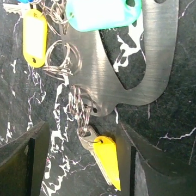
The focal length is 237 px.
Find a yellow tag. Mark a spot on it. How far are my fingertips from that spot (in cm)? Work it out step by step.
Where the fingertips would meet: at (80, 126), depth: about 14.9 cm
Yellow tag: at (34, 37), depth: about 18.9 cm
Ahead = object depth - fingertip depth = 18.9 - 14.9 = 4.0 cm
Right of the fingertips: about -3.9 cm
Down from the fingertips: about -6.7 cm
Straight-line distance = sqrt(ahead^2 + right^2 + down^2) = sqrt(4.0^2 + (-3.9)^2 + (-6.7)^2) = 8.7 cm
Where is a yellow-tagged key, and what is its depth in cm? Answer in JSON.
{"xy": [107, 158], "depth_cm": 17.5}
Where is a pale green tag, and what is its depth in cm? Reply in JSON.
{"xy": [103, 6], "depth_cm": 13.1}
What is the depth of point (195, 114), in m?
0.12
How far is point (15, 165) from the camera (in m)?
0.08
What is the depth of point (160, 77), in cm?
13.0
